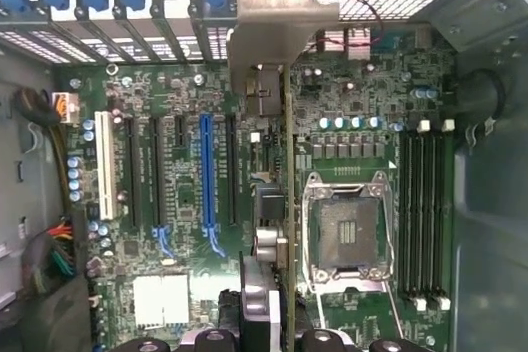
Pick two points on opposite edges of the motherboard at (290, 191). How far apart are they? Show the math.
Actual size ≈ 31.7 cm
Opposite edges: (70, 189), (451, 193)
Apparent size = √((451 - 70)² + (193 - 189)²) = 381 px
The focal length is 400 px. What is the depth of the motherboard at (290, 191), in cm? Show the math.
Depth = focal length × actual size / apparent size = 400 × 31.7 / 381 = 33.3 cm
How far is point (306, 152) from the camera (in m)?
0.33
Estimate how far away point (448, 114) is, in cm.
32.4
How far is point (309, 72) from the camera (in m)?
0.31
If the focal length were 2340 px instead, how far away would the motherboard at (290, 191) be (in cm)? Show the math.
Depth = focal length × actual size / apparent size = 2340 × 31.7 / 381 = 194.7 cm
